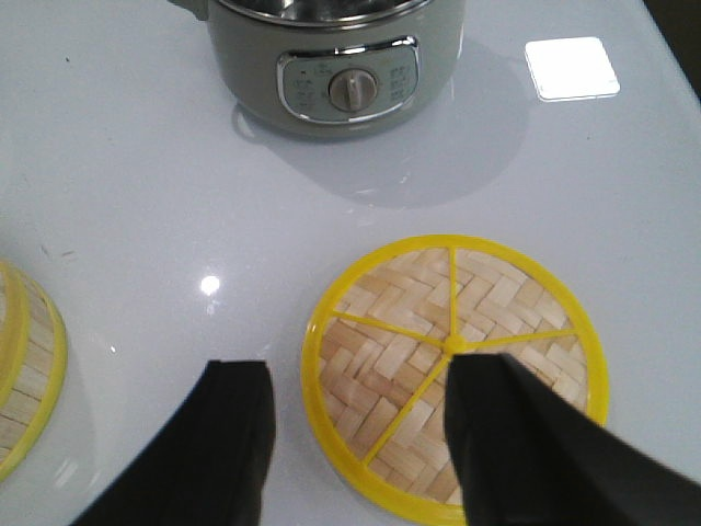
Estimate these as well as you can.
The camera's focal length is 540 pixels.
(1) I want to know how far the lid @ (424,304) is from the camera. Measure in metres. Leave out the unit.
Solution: 0.41
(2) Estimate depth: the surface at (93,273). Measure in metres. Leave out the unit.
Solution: 0.47
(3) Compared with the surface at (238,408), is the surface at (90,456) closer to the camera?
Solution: no
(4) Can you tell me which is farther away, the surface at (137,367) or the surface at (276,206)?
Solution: surface at (276,206)
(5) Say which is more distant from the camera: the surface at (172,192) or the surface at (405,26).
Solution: surface at (172,192)
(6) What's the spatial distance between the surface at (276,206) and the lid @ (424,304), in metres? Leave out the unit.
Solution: 0.17
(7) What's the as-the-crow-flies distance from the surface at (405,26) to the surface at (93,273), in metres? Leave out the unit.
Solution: 0.33
